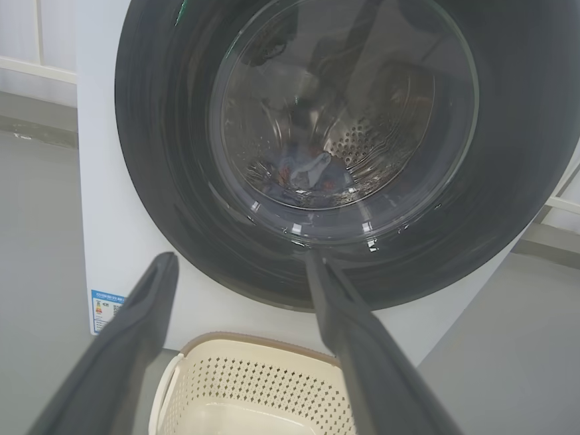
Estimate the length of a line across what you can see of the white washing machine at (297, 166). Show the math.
Actual size ≈ 55.1 cm
Edges: (80, 166), (565, 166)
Apparent size = 565 - 80 = 485 px
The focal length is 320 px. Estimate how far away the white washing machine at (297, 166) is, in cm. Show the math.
Depth = focal length * actual size / apparent size = 320 * 55.1 / 485 = 36.4 cm
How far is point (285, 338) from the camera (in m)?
0.540
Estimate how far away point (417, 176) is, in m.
0.401
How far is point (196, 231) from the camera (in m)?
0.408
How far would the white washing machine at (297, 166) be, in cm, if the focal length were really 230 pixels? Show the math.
Depth = focal length * actual size / apparent size = 230 * 55.1 / 485 = 26.1 cm
